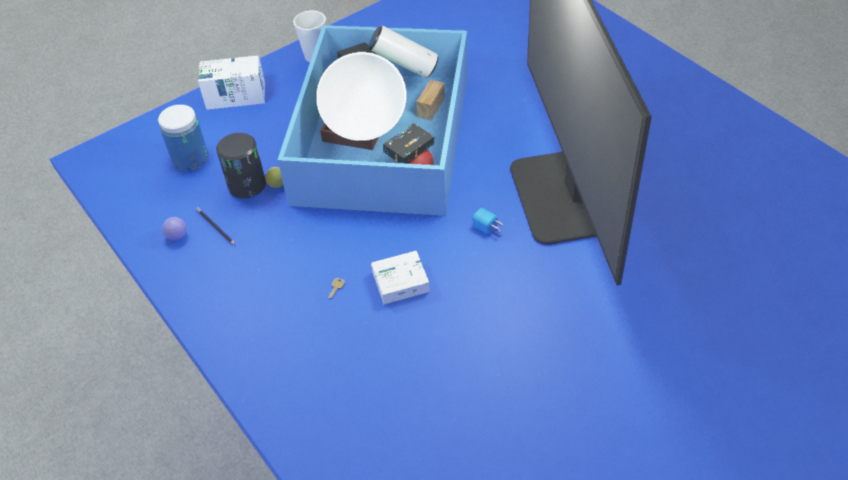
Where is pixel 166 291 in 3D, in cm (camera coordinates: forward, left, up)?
(160.9, 45.2, -9.0)

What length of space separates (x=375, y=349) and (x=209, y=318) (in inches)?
11.66

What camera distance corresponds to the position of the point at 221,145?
1.687 meters

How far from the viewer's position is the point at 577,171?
1.576 metres

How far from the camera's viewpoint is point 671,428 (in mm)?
1385

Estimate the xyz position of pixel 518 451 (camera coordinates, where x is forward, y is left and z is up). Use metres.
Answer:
(1.373, -0.142, -0.317)

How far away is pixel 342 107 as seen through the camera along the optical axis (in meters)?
1.756

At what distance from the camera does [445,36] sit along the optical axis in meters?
1.868

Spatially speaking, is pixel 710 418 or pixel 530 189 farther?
pixel 530 189

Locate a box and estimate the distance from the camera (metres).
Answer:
(400, 277), 1.567 metres

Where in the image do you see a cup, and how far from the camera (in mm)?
(309, 30), 1934 mm

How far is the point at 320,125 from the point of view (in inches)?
73.62

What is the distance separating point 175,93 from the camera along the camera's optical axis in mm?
3404

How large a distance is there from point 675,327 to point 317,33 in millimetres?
971

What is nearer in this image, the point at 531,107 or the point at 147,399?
the point at 531,107

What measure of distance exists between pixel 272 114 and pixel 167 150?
237 millimetres

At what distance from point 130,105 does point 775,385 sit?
263.6cm

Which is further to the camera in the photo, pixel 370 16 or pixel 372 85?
pixel 370 16

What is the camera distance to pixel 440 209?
5.520ft
